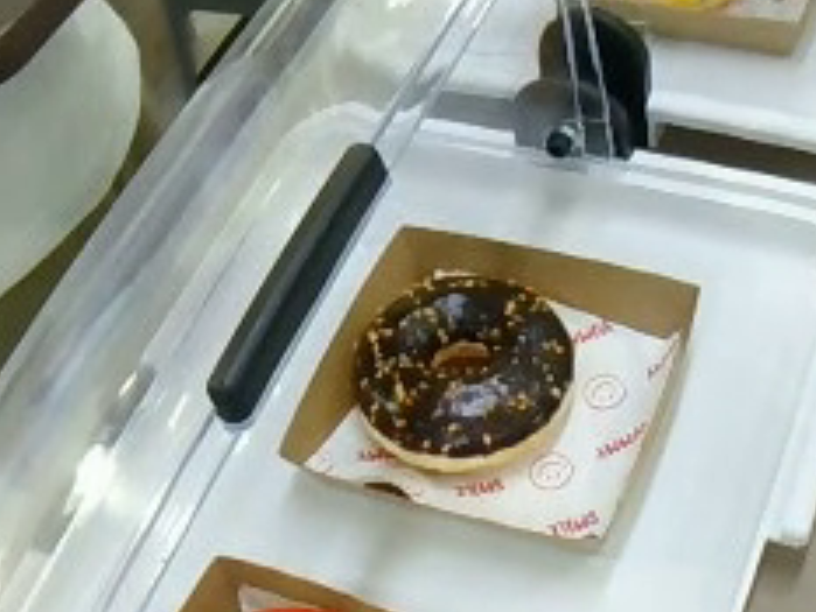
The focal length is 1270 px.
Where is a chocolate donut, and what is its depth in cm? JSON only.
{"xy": [467, 358], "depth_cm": 52.6}
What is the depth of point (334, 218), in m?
0.345
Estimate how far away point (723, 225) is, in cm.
57.0
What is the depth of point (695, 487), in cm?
50.9
